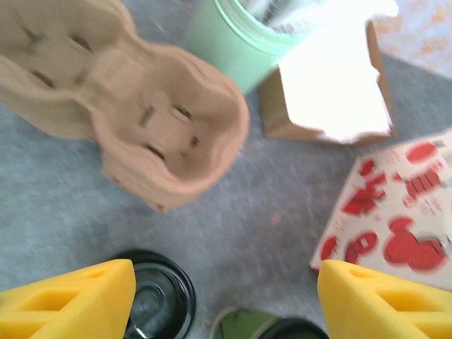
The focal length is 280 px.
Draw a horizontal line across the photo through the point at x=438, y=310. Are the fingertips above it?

yes

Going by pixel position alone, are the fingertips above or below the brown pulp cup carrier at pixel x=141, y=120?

below

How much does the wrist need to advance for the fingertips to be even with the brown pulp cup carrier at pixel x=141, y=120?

16.3 cm

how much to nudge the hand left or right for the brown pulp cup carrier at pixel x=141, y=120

left 7.3 cm

